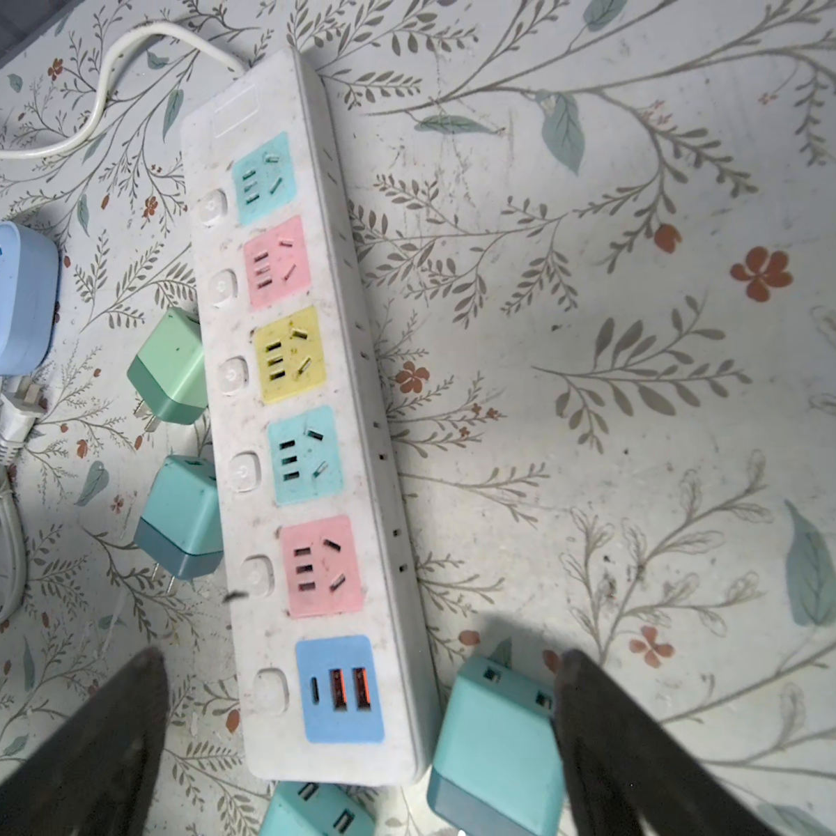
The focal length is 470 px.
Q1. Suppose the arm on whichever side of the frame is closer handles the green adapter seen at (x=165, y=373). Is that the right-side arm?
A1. no

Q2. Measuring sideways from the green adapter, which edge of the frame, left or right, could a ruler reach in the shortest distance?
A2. left

